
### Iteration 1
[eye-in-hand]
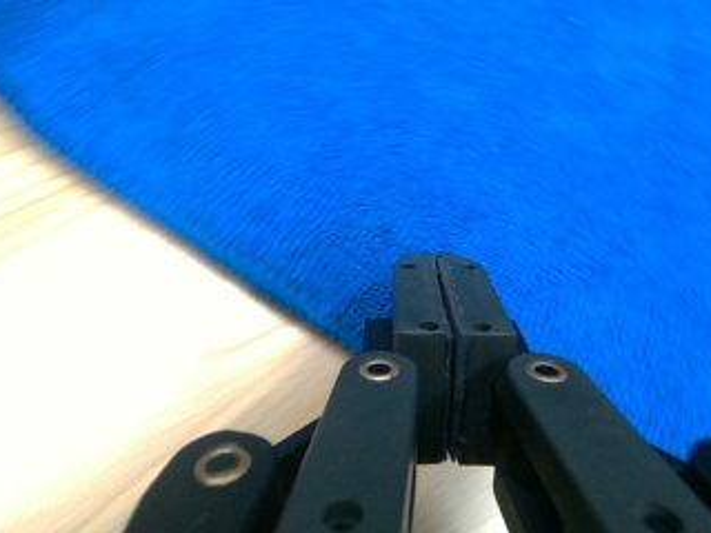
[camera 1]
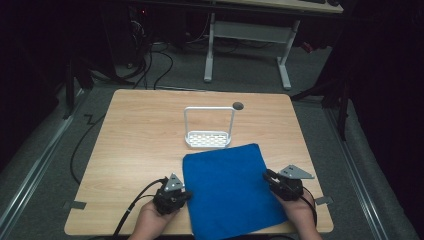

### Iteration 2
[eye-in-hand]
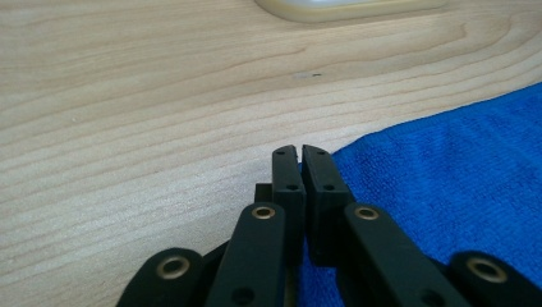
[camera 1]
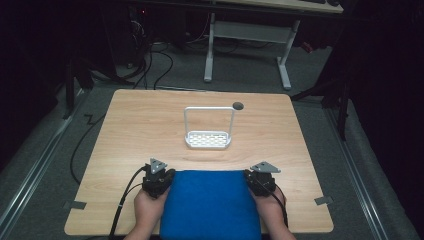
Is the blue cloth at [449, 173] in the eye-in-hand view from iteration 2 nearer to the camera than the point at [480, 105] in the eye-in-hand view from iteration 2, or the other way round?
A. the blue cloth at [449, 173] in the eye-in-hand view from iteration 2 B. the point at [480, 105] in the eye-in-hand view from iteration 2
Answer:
A
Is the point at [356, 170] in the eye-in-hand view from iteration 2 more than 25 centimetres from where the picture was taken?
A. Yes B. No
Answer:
B
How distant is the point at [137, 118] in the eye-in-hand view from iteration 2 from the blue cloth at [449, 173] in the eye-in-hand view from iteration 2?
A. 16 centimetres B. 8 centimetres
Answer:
A
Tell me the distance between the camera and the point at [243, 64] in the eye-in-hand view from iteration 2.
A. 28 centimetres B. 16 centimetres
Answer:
B
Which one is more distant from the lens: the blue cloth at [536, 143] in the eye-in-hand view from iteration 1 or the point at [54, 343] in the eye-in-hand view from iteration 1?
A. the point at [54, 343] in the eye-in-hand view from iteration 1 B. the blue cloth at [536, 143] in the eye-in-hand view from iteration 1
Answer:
B
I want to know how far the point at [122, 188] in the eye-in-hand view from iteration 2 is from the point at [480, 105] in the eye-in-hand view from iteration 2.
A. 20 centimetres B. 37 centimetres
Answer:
A
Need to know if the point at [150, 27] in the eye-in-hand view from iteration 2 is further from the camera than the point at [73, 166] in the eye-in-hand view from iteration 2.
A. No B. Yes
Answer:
B
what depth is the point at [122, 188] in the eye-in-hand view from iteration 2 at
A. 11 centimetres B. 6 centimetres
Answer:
A
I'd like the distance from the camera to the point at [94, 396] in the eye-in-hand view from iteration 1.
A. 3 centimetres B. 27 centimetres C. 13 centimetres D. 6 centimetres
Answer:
C
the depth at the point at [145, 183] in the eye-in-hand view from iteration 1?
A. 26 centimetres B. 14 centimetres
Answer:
B
